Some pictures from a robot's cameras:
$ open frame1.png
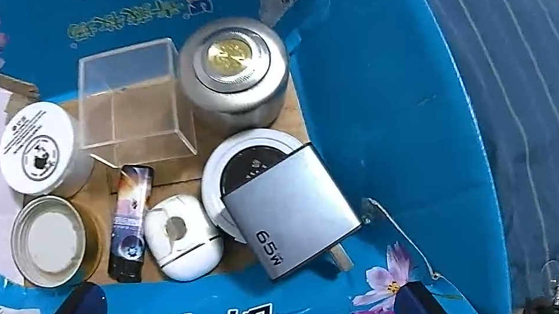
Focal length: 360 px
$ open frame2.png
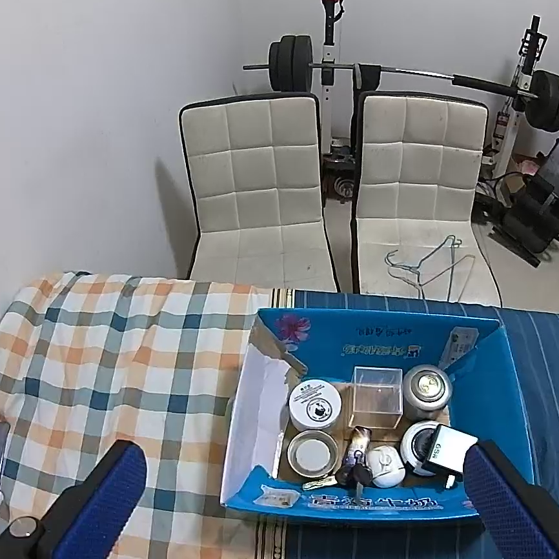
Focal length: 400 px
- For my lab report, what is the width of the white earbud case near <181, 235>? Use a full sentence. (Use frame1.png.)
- The real-world width of the white earbud case near <181, 235> is close to 1.8in.
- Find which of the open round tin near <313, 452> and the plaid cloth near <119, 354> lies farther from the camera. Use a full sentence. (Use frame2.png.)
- As for the open round tin near <313, 452> and the plaid cloth near <119, 354>, the farther away is the plaid cloth.
